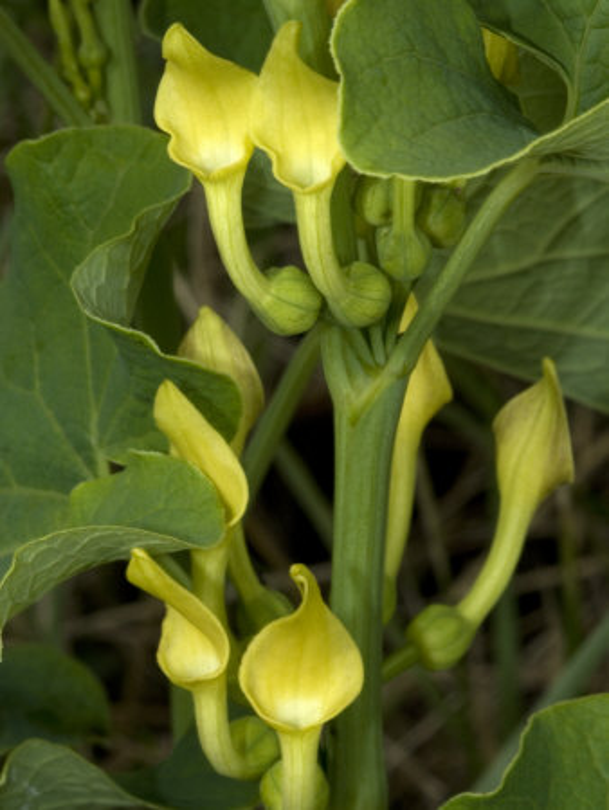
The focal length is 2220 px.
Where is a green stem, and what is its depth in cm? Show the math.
Pixel: (458, 267)
Endpoints: (372, 395), (527, 161)
Apparent size = √((527 - 372)² + (395 - 161)²) = 281 px
Actual size ≈ 2.3 cm
Depth = focal length · actual size / apparent size = 2220 · 2.3 / 281 = 18.2 cm
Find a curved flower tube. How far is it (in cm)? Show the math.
Pixel: (406, 450)
Endpoints: (384, 616), (413, 296)
Apparent size = √((413 - 384)² + (616 - 296)²) = 321 px
Actual size ≈ 2.8 cm
Depth = focal length · actual size / apparent size = 2220 · 2.8 / 321 = 19.4 cm
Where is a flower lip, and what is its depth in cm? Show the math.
Pixel: (301, 665)
Endpoints: (289, 731), (312, 575)
Apparent size = √((312 - 289)² + (731 - 575)²) = 158 px
Actual size ≈ 1.2 cm
Depth = focal length · actual size / apparent size = 2220 · 1.2 / 158 = 16.9 cm
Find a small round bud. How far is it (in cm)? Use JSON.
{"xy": [289, 301], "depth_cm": 17.6}
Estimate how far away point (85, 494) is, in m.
0.187
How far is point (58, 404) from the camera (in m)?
0.207
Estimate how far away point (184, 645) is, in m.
0.178
